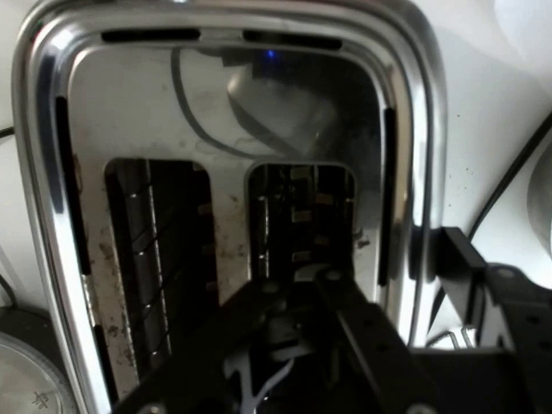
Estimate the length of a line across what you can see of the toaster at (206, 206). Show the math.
Actual span ≈ 13.8 cm
Edges: (27, 206), (441, 206)
Apparent span = 441 − 27 = 414 px
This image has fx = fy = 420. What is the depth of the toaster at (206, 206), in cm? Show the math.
Depth = focal length × actual span ÷ apparent span = 420 × 13.8 ÷ 414 = 14.0 cm
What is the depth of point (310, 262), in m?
0.172
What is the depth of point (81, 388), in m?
0.165
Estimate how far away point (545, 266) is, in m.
0.368
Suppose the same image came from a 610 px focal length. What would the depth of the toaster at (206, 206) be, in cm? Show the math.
Depth = focal length × actual span ÷ apparent span = 610 × 13.8 ÷ 414 = 20.3 cm
